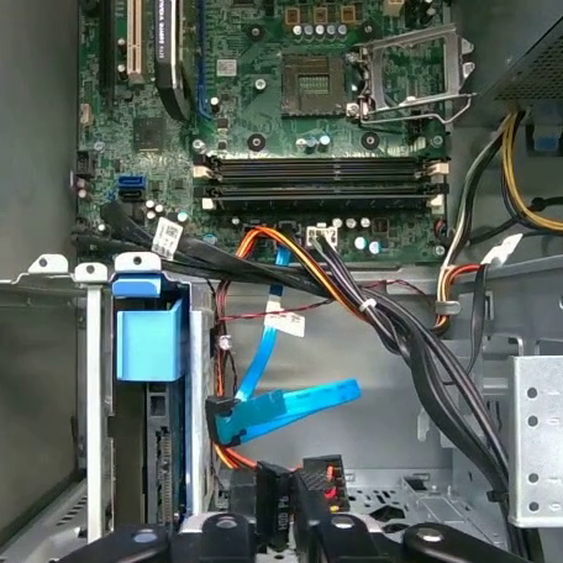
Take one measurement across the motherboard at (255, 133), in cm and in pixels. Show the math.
Physical size: about 24.2 cm
Edges: (79, 133), (446, 133)
Apparent size = 446 - 79 = 367 px
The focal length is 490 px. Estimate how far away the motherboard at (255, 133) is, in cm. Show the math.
Depth = focal length * physical size / apparent size = 490 * 24.2 / 367 = 32.3 cm
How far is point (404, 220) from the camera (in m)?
0.319
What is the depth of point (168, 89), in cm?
26.1
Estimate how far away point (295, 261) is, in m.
0.287
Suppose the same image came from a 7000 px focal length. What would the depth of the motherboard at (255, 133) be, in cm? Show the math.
Depth = focal length * physical size / apparent size = 7000 * 24.2 / 367 = 461.6 cm
